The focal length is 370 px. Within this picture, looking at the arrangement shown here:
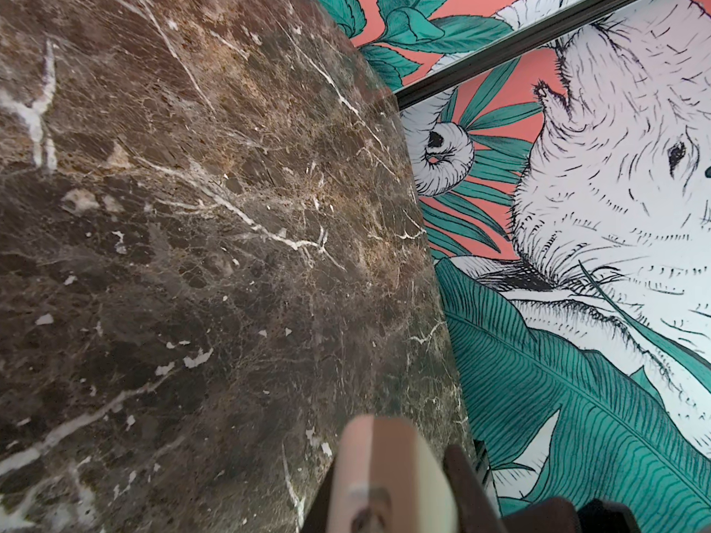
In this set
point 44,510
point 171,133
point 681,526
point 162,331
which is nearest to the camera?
point 44,510

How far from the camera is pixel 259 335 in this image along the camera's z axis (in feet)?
0.951

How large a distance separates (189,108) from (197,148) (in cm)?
2.9

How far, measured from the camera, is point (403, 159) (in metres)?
0.723

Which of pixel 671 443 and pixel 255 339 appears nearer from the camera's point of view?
pixel 255 339

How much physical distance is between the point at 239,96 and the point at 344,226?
17.1cm

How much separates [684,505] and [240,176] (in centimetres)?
81.5

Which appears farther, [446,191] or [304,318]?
[446,191]

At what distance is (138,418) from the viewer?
0.207 metres

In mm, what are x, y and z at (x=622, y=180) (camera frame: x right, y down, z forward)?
(499, -150, 634)

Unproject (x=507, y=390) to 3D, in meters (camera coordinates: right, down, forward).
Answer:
(0.302, 0.230, 0.712)

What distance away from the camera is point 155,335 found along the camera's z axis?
0.225 meters

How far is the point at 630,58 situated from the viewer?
2.101 feet

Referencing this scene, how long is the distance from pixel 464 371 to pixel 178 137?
0.663 meters

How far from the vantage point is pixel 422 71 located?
2.598 feet

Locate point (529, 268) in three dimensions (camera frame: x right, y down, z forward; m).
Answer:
(0.349, 0.004, 0.706)

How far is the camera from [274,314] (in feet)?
1.015

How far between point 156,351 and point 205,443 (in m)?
0.059

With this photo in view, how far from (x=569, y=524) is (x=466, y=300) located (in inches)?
25.90

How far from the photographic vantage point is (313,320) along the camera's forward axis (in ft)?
1.156

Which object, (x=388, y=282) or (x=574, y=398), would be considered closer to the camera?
(x=388, y=282)

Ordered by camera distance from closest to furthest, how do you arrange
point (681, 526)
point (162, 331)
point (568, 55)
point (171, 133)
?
point (162, 331), point (171, 133), point (681, 526), point (568, 55)

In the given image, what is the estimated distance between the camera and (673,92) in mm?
601
